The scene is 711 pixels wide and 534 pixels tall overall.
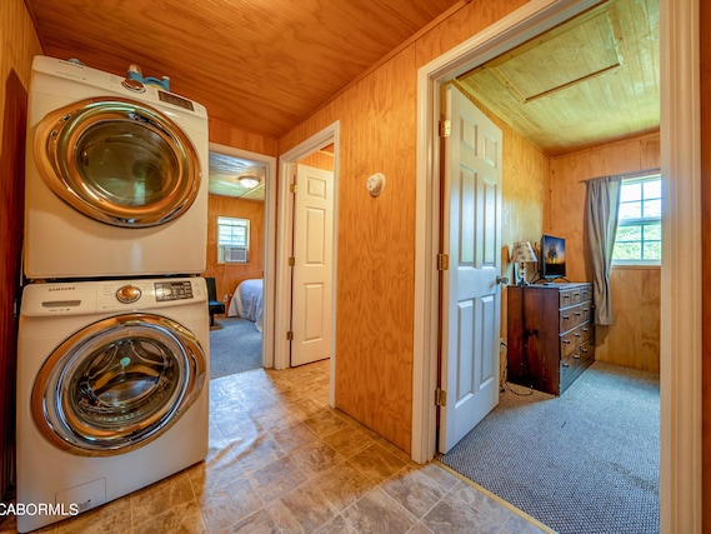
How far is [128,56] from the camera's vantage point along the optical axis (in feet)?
5.22

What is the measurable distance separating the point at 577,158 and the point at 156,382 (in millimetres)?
4404

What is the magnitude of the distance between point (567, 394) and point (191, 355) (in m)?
2.76

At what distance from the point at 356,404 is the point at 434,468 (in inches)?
21.9

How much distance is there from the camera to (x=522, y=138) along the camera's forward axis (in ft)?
9.94

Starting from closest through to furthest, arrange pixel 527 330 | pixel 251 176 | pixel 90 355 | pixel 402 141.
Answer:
pixel 90 355
pixel 402 141
pixel 527 330
pixel 251 176

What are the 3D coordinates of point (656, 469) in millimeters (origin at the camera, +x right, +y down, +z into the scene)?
(1502, 1019, 1535)

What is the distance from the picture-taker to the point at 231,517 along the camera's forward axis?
1.10 metres

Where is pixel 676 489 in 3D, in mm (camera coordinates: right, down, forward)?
(865, 604, 833)

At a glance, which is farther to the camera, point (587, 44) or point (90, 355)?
point (587, 44)

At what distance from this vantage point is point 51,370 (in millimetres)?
945

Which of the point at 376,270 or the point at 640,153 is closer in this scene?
the point at 376,270

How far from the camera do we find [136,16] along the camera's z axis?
52.1 inches

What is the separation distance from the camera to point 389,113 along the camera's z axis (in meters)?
1.64

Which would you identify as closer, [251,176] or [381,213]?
[381,213]

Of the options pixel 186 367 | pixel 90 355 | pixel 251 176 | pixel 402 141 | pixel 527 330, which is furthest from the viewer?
pixel 251 176

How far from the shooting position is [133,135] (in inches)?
46.5

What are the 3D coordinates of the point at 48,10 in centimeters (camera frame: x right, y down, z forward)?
(-146, -121, 126)

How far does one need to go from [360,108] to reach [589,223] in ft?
9.72

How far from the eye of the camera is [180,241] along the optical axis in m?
1.27

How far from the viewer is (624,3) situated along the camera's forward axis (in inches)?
61.0

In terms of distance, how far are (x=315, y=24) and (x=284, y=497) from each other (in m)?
2.21

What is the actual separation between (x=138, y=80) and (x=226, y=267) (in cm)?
468
